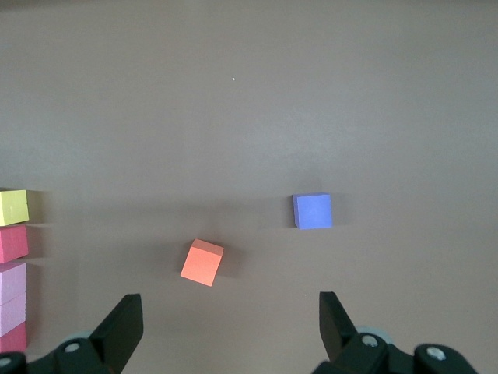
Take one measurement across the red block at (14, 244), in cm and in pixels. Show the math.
Actual span ≈ 6.2 cm
Edges: (14, 226), (14, 259)
Span in the image = 259 - 226 = 33 px
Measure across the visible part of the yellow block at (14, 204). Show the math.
Actual span ≈ 6.1 cm
Edges: (14, 191), (14, 223)
Span in the image = 223 - 191 = 32 px
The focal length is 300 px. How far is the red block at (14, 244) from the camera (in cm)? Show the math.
Distance = focal length · actual span / span in the image = 300 · 6.2 / 33 = 56.4 cm
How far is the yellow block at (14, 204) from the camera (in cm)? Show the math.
Distance = focal length · actual span / span in the image = 300 · 6.1 / 32 = 57.2 cm
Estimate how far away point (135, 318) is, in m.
0.141
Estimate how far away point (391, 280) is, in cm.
60.5
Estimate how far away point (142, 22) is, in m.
0.575
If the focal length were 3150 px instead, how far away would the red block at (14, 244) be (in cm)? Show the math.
Distance = focal length · actual span / span in the image = 3150 · 6.2 / 33 = 591.8 cm
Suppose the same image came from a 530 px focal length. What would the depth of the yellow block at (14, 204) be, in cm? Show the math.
Distance = focal length · actual span / span in the image = 530 · 6.1 / 32 = 101.0 cm
